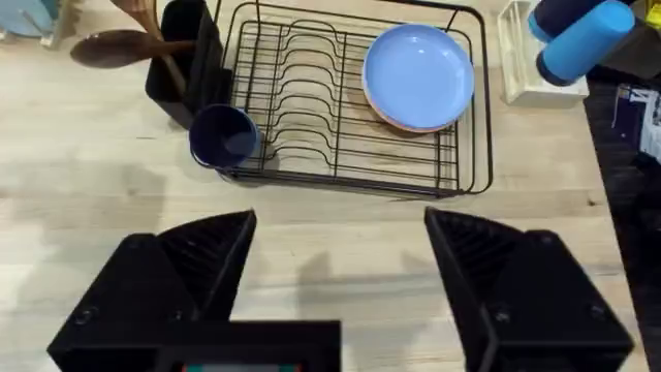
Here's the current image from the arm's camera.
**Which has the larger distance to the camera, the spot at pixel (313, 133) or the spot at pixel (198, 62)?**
The spot at pixel (313, 133)

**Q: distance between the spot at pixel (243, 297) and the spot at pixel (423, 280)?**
Approximately 260 mm

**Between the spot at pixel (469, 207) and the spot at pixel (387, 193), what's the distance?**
Approximately 130 mm

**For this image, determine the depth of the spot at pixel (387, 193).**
Approximately 585 mm

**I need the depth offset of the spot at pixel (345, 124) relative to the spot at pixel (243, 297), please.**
Approximately 85 mm

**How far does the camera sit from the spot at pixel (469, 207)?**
Approximately 591 mm

